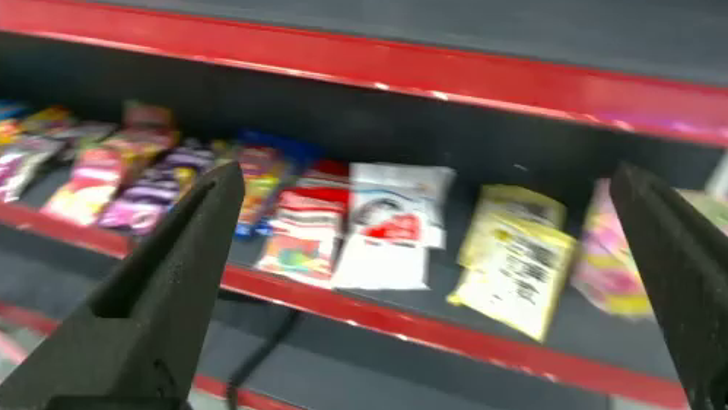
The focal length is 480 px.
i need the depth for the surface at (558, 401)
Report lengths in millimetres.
Around 993 millimetres.

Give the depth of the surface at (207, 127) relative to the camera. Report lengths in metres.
Around 1.026 metres.

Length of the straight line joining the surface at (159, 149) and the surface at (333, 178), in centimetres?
Around 37.1 centimetres.

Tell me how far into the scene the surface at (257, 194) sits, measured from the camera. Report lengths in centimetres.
Around 84.2 centimetres.

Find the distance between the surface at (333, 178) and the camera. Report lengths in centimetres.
Around 88.7 centimetres.

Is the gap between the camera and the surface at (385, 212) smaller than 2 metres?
Yep.

